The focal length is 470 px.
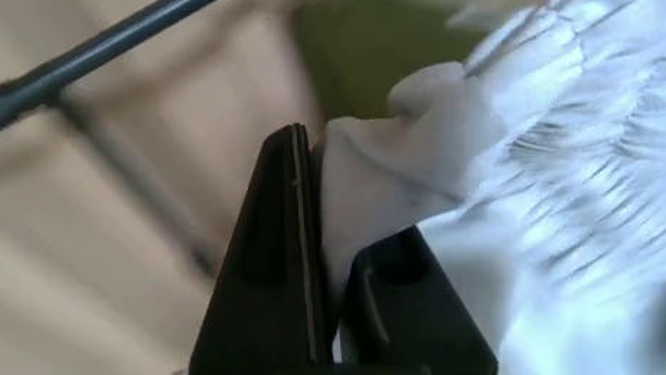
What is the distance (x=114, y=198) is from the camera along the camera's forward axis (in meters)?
0.70

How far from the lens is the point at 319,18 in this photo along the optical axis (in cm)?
56.9

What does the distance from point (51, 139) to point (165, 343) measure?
1.589 ft

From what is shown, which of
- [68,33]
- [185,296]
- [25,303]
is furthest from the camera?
[185,296]

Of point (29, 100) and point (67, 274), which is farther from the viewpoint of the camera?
point (67, 274)

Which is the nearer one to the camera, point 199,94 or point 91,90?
point 91,90

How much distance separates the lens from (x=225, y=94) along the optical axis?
660 mm

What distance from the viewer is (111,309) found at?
0.77m

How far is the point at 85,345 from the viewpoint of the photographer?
0.88 metres

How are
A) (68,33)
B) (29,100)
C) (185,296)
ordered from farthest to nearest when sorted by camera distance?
1. (185,296)
2. (68,33)
3. (29,100)

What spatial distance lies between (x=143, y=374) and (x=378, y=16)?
88.0 centimetres

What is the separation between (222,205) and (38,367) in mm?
434

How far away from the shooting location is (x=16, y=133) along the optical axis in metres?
0.56

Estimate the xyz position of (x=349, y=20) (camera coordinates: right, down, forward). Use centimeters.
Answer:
(1.8, -19.4, 55.2)

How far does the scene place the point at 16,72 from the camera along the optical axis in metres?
0.44

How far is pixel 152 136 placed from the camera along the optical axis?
639 mm

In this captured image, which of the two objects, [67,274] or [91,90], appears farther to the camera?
[67,274]

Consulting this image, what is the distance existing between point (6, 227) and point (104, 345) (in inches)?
15.01

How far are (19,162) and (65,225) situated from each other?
0.12 metres

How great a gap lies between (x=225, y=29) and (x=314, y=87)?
0.593ft

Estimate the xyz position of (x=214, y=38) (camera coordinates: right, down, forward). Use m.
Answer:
(-0.151, -0.188, 0.580)

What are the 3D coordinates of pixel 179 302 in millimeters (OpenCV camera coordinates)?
(-304, 225, 925)

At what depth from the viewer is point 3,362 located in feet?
2.44
